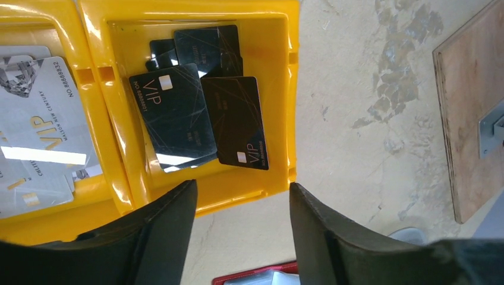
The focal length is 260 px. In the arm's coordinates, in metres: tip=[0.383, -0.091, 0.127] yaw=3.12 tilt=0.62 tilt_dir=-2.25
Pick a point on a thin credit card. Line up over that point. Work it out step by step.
Thin credit card: at (232, 93)
Where the gripper would land: (202, 135)
Gap right in the image ≈ 0.020 m
Gap up in the image ≈ 0.041 m
Image right, in the arm's axes = (cos(yaw), sin(yaw)) = (cos(3.12), sin(3.12)) = (-1.000, 0.022)
Image up, in the arm's axes = (-sin(yaw), cos(yaw)) = (-0.022, -1.000)
Move = gap right * image right + gap up * image up = 0.020 * (-1.000, 0.022) + 0.041 * (-0.022, -1.000) = (-0.021, -0.041) m
Target = tip + move = (0.383, -0.091) + (-0.021, -0.041) = (0.362, -0.132) m
Distance to move = sqrt((-0.021)^2 + (-0.041)^2) = 0.046 m
Already lined up (within 0.02 m)? 0.046 >= 0.02, so no
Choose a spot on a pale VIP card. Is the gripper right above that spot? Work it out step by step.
Pale VIP card: at (44, 129)
Where the gripper would land: (202, 135)
Gap right in the image ≈ -0.116 m
Gap up in the image ≈ 0.018 m
Image right, in the arm's axes = (cos(yaw), sin(yaw)) = (cos(3.12), sin(3.12)) = (-1.000, 0.022)
Image up, in the arm's axes = (-sin(yaw), cos(yaw)) = (-0.022, -1.000)
Move = gap right * image right + gap up * image up = -0.116 * (-1.000, 0.022) + 0.018 * (-0.022, -1.000) = (0.116, -0.021) m
Target = tip + move = (0.383, -0.091) + (0.116, -0.021) = (0.499, -0.112) m
Distance to move = sqrt(0.116^2 + (-0.021)^2) = 0.118 m
Lined up (within 0.02 m)? 0.118 >= 0.02, so no
